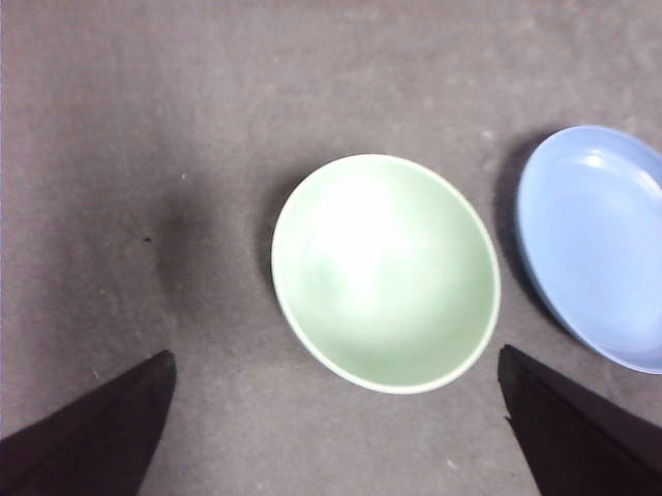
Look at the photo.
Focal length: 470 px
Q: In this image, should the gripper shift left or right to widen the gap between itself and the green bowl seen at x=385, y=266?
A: left
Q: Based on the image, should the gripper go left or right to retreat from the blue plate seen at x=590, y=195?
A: left
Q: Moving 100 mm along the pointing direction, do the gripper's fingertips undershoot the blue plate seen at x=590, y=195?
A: yes
